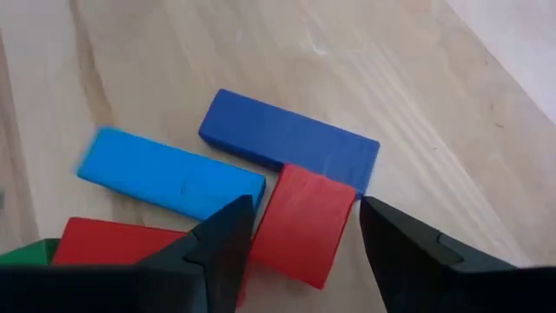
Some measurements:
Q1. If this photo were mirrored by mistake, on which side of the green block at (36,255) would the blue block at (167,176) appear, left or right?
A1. Left

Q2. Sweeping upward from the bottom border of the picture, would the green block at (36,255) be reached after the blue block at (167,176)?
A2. No

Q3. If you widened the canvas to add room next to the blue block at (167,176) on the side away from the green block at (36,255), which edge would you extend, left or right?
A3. Right

